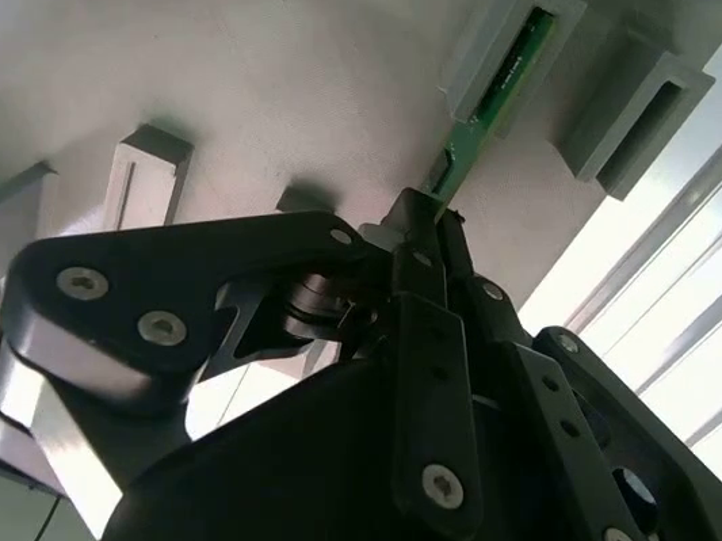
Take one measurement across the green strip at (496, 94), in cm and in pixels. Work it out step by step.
Real size ≈ 5.8 cm
Edges: (432, 193), (549, 14)
Size in the image = √((549 - 432)² + (193 - 14)²) = 214 px
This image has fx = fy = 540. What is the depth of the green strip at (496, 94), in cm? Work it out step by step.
Distance from the camera = focal length × real size / size in the image = 540 × 5.8 / 214 = 14.6 cm
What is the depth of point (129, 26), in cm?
14.2
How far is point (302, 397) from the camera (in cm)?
7.8
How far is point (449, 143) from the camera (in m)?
0.154
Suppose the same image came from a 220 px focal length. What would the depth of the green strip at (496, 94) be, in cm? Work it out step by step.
Distance from the camera = focal length × real size / size in the image = 220 × 5.8 / 214 = 6.0 cm
